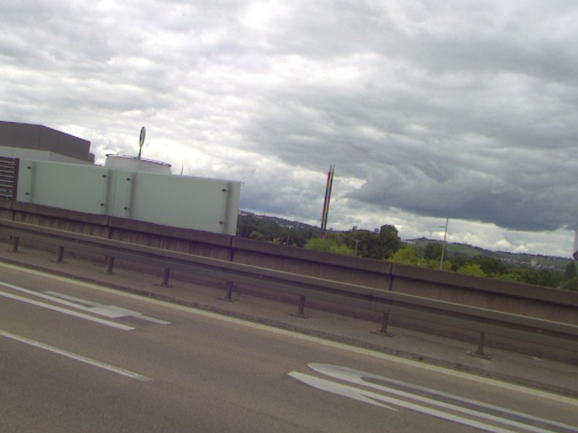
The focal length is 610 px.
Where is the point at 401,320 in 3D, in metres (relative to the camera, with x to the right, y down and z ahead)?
(1.79, 1.62, 10.22)

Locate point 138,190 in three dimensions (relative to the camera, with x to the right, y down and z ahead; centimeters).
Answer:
(-316, -53, 1242)

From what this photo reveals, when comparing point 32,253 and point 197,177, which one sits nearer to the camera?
point 197,177

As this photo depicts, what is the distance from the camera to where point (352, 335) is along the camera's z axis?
8.74m

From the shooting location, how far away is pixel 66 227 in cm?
1317

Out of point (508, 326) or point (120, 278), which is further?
point (120, 278)

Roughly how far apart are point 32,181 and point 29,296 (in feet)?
20.9

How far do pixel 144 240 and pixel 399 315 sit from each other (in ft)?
18.9

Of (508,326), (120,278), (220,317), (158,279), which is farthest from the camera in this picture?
(158,279)

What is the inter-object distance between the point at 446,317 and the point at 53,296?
5532 mm

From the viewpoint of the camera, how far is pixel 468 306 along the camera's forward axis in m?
9.84

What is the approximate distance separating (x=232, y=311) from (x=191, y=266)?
55.4 inches

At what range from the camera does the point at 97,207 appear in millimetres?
12869

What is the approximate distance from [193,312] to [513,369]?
4398mm

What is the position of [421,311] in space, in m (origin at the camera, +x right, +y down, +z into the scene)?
(1.81, 1.27, 8.82)

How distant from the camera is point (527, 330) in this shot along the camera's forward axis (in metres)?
8.31

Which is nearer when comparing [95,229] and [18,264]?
[18,264]

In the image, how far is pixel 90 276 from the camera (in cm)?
1070

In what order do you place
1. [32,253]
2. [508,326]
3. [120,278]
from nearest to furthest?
[508,326], [120,278], [32,253]

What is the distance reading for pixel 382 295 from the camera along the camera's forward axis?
29.4 ft

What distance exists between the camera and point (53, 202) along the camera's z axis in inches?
529

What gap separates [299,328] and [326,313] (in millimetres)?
1664

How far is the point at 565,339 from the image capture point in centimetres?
811
